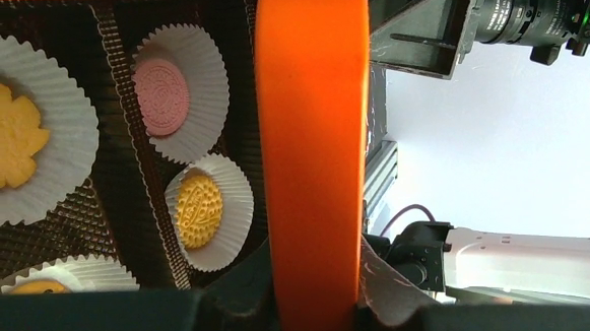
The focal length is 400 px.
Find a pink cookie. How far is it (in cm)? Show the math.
Position in the image: (162, 94)
Edge pixels: (153, 58), (174, 132)
Size in the image = √((174 - 153)² + (132 - 58)²) = 77 px
Real size ≈ 4.4 cm
Depth = focal length × real size / size in the image = 400 × 4.4 / 77 = 22.9 cm
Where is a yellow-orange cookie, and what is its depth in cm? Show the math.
Position in the image: (199, 213)
Edge pixels: (195, 248), (203, 173)
Size in the image = √((203 - 195)² + (248 - 173)²) = 75 px
Real size ≈ 5.0 cm
Depth = focal length × real size / size in the image = 400 × 5.0 / 75 = 26.7 cm
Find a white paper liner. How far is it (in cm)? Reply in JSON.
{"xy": [208, 54], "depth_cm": 23.7}
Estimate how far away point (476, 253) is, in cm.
44.3
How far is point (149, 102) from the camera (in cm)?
22.1
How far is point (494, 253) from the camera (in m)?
0.436
